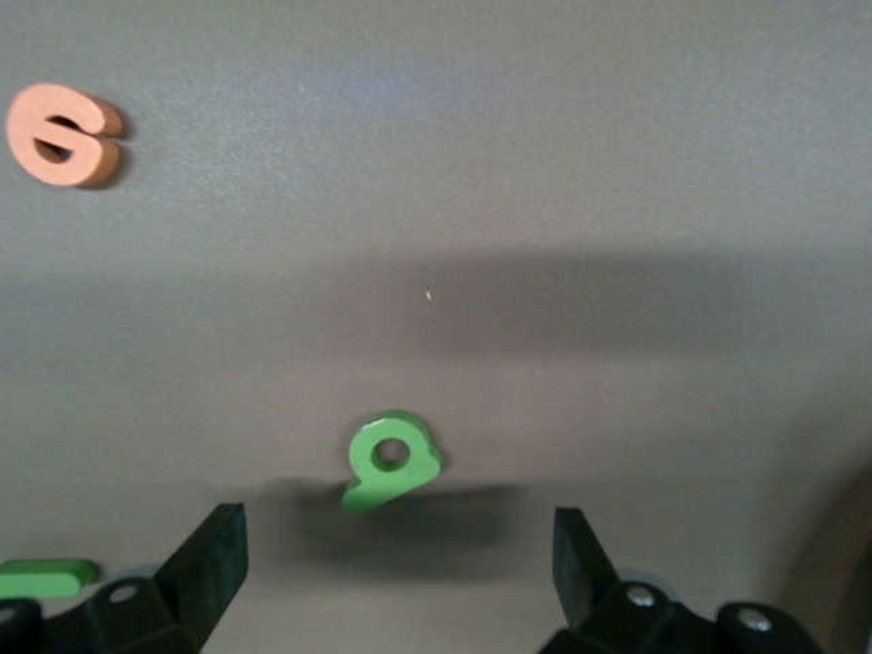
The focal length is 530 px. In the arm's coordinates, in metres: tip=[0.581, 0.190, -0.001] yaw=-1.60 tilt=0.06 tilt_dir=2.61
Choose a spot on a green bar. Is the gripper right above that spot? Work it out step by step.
Green bar: at (56, 578)
Where the gripper would land: (405, 516)
Gap right in the picture ≈ -0.112 m
Gap up in the picture ≈ -0.018 m
Picture right, in the arm's axes = (cos(yaw), sin(yaw)) = (cos(-1.60), sin(-1.60)) = (-0.029, -1.000)
Picture up, in the arm's axes = (-sin(yaw), cos(yaw)) = (1.000, -0.029)
Move = gap right × picture right + gap up × picture up = -0.112 × (-0.029, -1.000) + (-0.018) × (1.000, -0.029) = (-0.015, 0.113) m
Target = tip + move = (0.581, 0.190) + (-0.015, 0.113) = (0.566, 0.303) m
Length of the move = √((-0.015)² + 0.113²) = 0.114 m
Lined up (within 0.02 m)? 0.114 ≥ 0.02, so no
